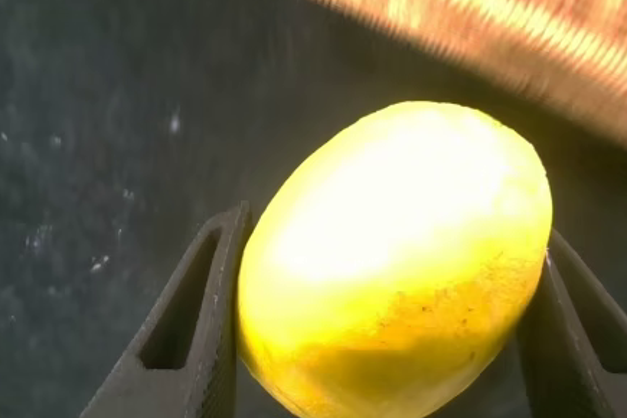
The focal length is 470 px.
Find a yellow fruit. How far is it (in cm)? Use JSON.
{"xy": [394, 254], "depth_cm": 8.6}
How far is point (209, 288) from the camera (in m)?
0.102
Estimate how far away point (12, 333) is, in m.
0.222
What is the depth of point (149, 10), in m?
0.191
